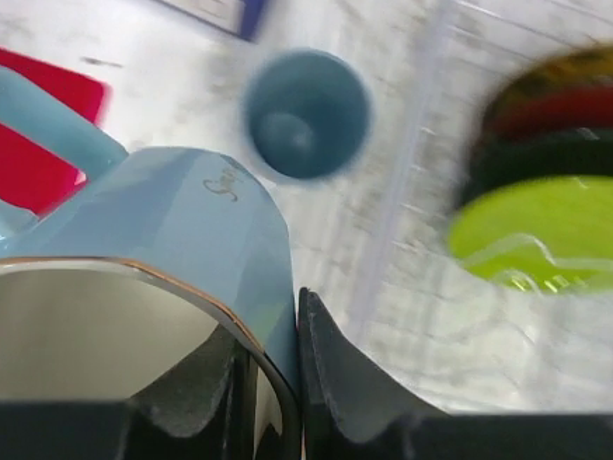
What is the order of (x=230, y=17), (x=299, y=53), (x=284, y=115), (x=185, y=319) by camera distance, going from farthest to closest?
(x=284, y=115) > (x=230, y=17) > (x=299, y=53) > (x=185, y=319)

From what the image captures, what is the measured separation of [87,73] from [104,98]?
22mm

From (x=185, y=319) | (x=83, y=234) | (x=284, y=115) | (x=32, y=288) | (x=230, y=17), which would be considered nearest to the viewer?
(x=83, y=234)

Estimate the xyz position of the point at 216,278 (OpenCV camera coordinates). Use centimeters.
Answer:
(-1.7, 0.9, 10.5)

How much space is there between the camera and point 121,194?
12.3 centimetres

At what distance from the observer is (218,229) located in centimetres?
12.3

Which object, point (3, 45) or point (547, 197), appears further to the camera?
point (3, 45)

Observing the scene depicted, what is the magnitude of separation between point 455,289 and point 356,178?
0.391 ft

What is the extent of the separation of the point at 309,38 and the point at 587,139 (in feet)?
0.698

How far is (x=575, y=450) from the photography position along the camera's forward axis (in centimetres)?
3.3

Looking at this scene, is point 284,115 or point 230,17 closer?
point 230,17

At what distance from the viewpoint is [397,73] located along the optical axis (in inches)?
17.27

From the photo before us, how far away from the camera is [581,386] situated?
464 mm

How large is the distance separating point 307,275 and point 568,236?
0.598 ft

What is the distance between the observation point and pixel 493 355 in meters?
0.450

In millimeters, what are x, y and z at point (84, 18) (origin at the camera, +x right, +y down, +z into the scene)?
(-162, -155, 396)

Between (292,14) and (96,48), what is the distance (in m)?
0.149

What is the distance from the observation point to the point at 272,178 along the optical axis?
0.417 meters

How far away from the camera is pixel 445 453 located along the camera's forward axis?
33 mm

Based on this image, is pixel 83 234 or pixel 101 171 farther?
pixel 101 171

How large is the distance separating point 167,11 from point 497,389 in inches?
15.47

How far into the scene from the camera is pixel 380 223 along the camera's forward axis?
1.425 feet

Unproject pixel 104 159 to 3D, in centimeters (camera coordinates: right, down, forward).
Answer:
(-5.6, -2.0, 15.0)
